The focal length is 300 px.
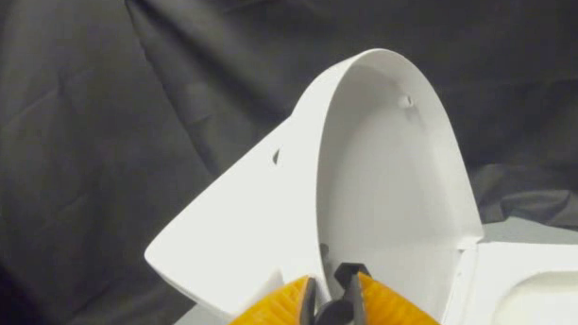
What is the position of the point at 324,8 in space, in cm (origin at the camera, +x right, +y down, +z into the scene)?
(8.2, -49.3, 74.3)

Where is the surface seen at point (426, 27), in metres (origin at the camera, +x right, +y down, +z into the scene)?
(0.348, -0.410, 0.667)

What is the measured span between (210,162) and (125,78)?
1.872ft

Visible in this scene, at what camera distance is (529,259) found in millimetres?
336

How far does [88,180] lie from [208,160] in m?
0.560

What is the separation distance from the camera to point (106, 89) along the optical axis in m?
1.018

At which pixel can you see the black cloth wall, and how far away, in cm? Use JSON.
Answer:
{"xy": [102, 124], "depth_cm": 103.6}

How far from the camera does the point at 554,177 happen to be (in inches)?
29.80

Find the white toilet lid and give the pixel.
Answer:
(384,180)

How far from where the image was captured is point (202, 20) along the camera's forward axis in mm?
917

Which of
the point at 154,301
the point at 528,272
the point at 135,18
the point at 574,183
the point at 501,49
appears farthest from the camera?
the point at 154,301

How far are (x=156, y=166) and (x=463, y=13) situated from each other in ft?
4.106

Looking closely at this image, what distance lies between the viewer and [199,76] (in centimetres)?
109.6

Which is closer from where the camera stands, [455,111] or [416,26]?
[416,26]

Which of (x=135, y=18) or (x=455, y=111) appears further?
(x=135, y=18)

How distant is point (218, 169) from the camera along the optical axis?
137.2 cm

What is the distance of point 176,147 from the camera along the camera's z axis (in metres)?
1.248

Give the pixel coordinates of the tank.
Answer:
[225, 229]

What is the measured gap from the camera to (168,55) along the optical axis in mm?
1071

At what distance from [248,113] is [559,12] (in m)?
1.098
